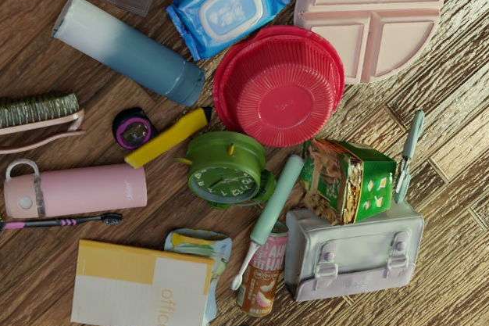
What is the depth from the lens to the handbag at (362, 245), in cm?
112.1
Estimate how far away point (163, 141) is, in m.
1.02
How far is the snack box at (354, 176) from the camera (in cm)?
107.4
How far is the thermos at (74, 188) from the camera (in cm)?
102.2
